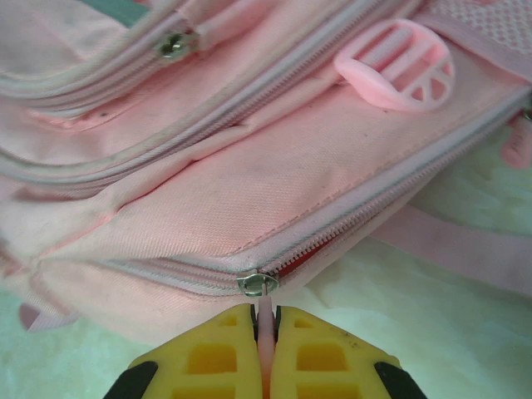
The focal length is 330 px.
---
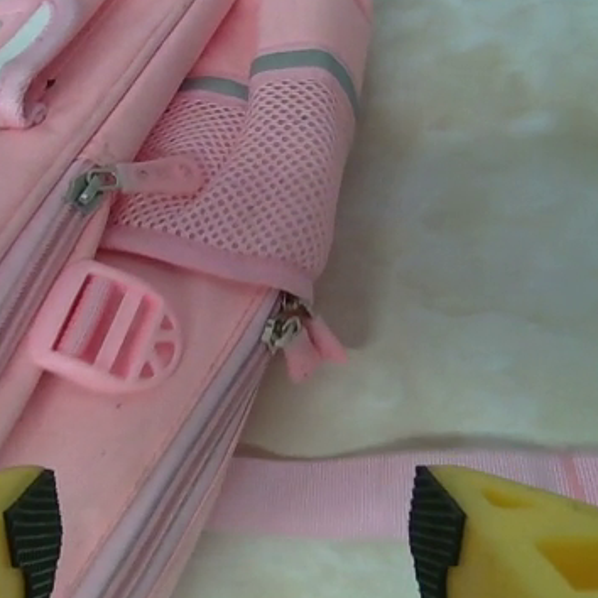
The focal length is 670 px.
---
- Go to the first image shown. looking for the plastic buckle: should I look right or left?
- right
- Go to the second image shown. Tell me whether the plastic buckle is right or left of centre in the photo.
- left
